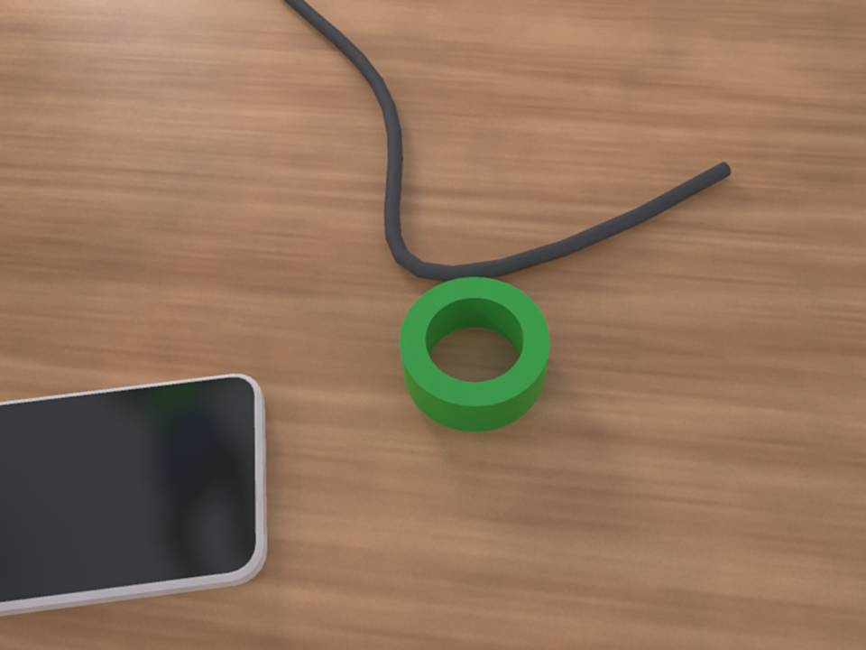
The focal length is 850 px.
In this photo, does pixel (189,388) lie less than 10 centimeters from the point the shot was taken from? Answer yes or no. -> No.
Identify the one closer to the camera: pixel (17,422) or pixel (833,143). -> pixel (17,422)
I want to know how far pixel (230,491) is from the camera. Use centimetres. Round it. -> 26
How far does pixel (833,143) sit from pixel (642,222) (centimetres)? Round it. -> 9
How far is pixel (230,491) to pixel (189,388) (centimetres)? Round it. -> 4
